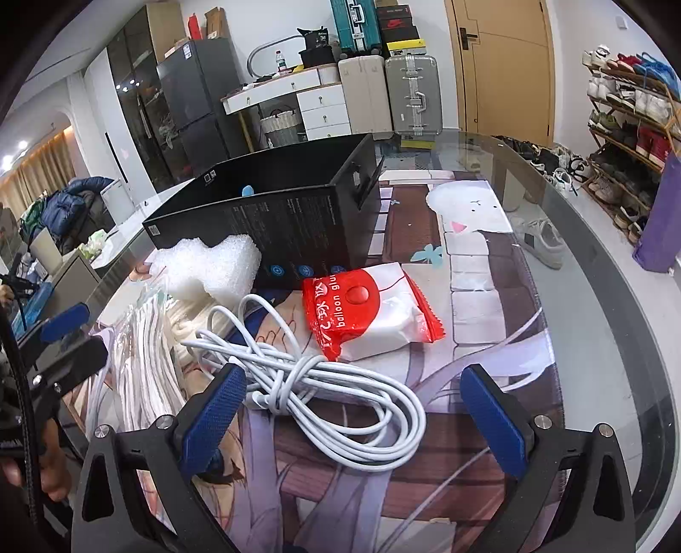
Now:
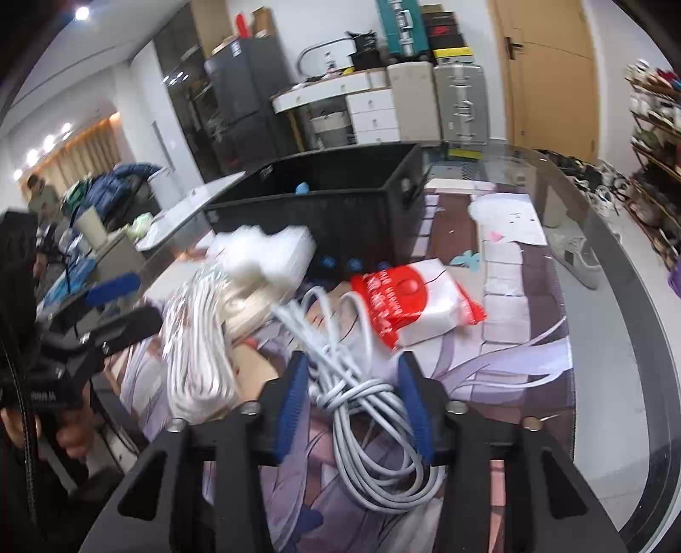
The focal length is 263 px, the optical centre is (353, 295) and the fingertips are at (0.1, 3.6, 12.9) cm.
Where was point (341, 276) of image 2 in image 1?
[292, 285]
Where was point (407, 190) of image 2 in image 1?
[358, 185]
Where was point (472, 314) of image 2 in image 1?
[428, 327]
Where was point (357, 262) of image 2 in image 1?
[308, 268]
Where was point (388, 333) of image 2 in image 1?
[329, 348]
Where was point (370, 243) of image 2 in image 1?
[320, 245]
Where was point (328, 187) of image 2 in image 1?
[274, 188]
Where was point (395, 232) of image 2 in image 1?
[347, 230]
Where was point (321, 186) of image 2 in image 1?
[267, 188]
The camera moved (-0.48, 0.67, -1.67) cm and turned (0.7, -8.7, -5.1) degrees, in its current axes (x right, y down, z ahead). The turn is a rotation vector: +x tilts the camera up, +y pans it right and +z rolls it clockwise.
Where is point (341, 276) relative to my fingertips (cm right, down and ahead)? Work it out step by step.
Match in image 1: (292, 285)
Lens distortion: small
With the camera's turn undone = (292, 285) rotated by (-0.7, 8.7, 5.1) degrees = (334, 285)
Shift in y = 285 - 276 = 9 px, too small to triangulate
Estimated depth ≈ 19.3 cm
Right of the camera = (x - centre x) * depth / focal length = (341 - 353) * 19.3 / 263 = -0.9 cm
Down from the camera = (y - centre y) * depth / focal length = (276 - 295) * 19.3 / 263 = -1.4 cm
Offset = (right, down, depth) - fingertips = (-0.9, -1.4, 19.3) - (0.1, 3.6, 12.9) = (-1.0, -5.0, 6.4) cm
Would the fingertips close on that exact spot? no
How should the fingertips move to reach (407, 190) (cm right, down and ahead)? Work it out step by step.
Match in image 1: (358, 185)
Lens distortion: small
With the camera's turn undone = (358, 185) rotated by (-0.7, 8.7, 5.1) degrees = (408, 190)
Shift in x = 408 - 407 = 1 px, too small to triangulate
Estimated depth ≈ 17.3 cm
Right of the camera ≈ 3.8 cm
Down from the camera ≈ -7.4 cm
Offset = (right, down, depth) - fingertips = (3.8, -7.4, 17.3) - (0.1, 3.6, 12.9) = (3.7, -11.0, 4.4) cm
Would the fingertips close on that exact spot? no
